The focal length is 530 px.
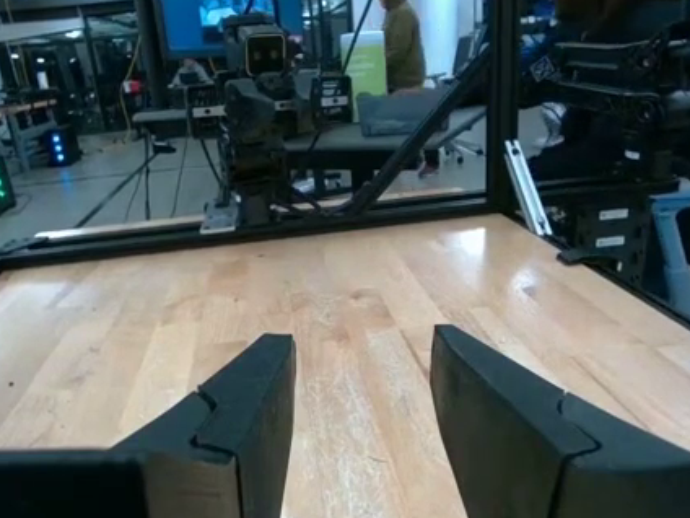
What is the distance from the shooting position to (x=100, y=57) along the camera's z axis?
458.6 cm

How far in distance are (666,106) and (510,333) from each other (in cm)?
48.7

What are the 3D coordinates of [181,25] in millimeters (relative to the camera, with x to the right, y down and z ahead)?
(-373, -531, 1165)

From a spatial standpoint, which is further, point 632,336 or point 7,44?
point 7,44

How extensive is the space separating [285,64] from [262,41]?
0.111ft

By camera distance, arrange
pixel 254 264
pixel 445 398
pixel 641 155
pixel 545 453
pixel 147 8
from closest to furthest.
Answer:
pixel 545 453, pixel 445 398, pixel 254 264, pixel 641 155, pixel 147 8

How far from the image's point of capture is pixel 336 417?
14.83 inches

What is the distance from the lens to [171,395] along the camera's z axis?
41.4cm

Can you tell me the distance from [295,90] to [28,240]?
0.50m

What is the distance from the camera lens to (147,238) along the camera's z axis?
0.74 metres

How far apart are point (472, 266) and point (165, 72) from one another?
930mm

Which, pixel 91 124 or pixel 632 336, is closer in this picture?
pixel 632 336

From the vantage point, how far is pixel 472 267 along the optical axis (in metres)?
0.61

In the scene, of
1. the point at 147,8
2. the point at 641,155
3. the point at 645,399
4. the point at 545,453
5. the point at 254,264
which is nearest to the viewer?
the point at 545,453

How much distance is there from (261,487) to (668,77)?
2.712ft

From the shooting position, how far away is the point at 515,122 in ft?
2.45

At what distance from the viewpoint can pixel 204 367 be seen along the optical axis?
447 millimetres

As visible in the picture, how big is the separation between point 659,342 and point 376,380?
0.759 ft

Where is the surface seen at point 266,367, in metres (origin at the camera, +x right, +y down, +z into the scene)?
(-0.013, 0.017, 0.083)

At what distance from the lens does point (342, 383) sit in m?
0.41

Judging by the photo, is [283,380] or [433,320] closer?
[283,380]

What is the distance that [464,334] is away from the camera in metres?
0.10

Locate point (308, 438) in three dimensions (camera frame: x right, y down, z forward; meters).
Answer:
(-0.025, 0.121, 0.356)
